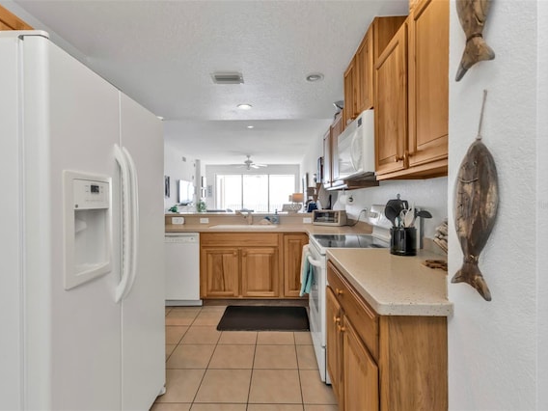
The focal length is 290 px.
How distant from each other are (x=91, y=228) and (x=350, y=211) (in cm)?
287

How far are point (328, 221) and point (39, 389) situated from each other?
2.92 metres

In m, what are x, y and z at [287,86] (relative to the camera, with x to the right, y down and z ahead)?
(0.12, -1.11, 2.70)

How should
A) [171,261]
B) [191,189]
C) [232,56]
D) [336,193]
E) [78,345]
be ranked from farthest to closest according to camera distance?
[191,189], [336,193], [171,261], [232,56], [78,345]

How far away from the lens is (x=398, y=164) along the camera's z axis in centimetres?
148

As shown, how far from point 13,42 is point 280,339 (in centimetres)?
255

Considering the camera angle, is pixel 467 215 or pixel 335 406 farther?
pixel 335 406

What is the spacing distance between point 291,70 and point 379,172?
1.21 m

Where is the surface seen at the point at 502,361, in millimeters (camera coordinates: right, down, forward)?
(545, 373, 715)

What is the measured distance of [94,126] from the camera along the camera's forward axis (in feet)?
3.47

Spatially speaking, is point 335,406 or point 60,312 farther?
point 335,406

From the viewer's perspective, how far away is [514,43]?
671 mm

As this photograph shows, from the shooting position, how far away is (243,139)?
18.9 feet

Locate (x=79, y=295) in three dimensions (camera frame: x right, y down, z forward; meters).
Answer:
(-0.68, 0.32, 0.99)

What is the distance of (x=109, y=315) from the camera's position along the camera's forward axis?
3.83 feet

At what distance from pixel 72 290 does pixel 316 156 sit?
16.9 ft

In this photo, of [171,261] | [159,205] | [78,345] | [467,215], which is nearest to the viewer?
[467,215]

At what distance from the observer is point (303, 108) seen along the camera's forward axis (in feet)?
11.0

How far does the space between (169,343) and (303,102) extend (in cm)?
270

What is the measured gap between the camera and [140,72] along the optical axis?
237 centimetres

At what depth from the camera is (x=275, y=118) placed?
147 inches

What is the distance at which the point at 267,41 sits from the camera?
6.38 ft
